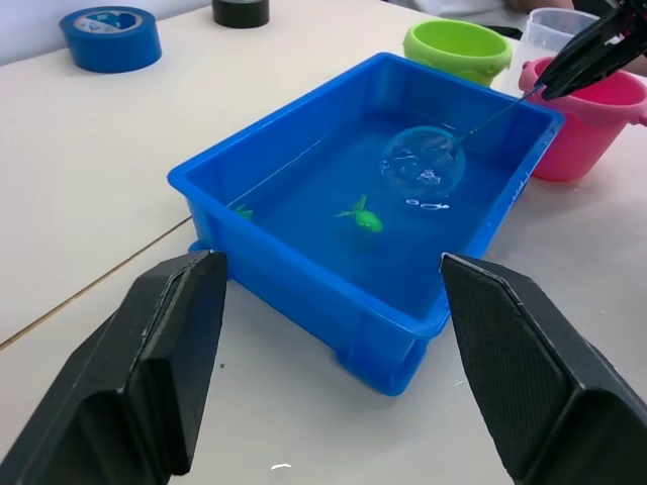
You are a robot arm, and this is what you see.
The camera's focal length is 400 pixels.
(1) What distance separates the spot at pixel (x=448, y=292) from the camera (m)?
Solution: 0.096 meters
(2) the camera and the spot at pixel (x=476, y=307) more than 0.1 meters apart?
Solution: no
(3) From this vantage point, how far off is the spot at pixel (x=273, y=311) (m)?
Solution: 0.249 meters
